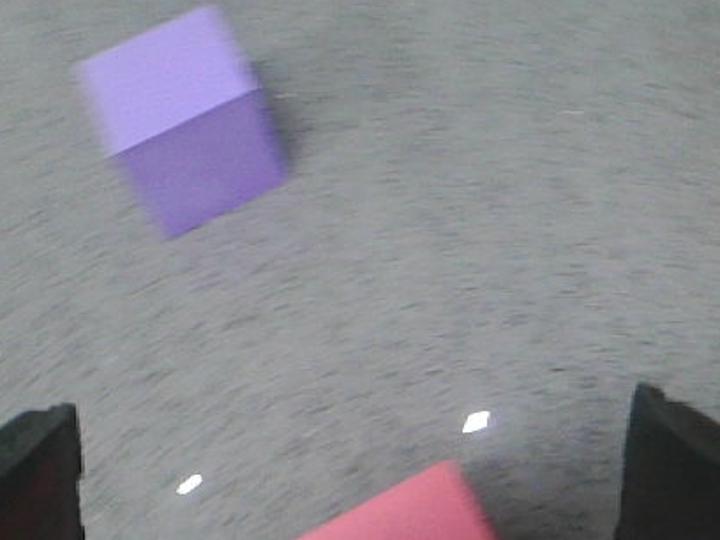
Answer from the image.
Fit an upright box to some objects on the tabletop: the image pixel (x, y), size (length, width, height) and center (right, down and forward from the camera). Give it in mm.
purple cube: [179, 103]; [62, 57, 60]; [-70, -59, 365] mm

